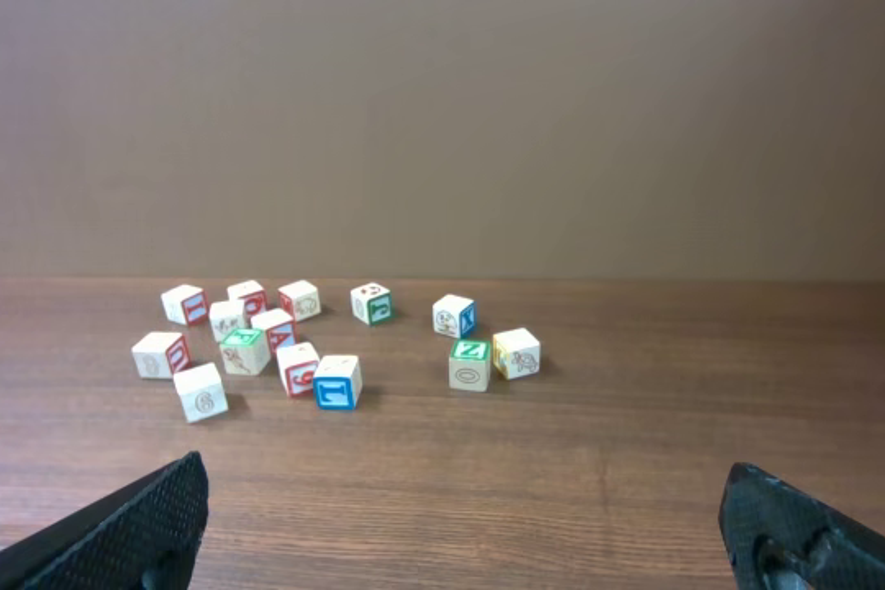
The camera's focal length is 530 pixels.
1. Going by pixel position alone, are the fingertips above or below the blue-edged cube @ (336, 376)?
below
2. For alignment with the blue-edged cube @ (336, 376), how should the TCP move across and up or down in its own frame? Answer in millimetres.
100 millimetres left / 156 millimetres down
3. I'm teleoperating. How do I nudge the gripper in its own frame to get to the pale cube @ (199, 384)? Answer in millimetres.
203 millimetres left / 157 millimetres down / 262 millimetres forward
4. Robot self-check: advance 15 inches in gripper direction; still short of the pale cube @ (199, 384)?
no
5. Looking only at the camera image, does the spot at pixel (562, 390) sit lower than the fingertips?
no
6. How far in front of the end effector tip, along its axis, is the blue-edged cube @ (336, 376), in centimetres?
27.3 centimetres
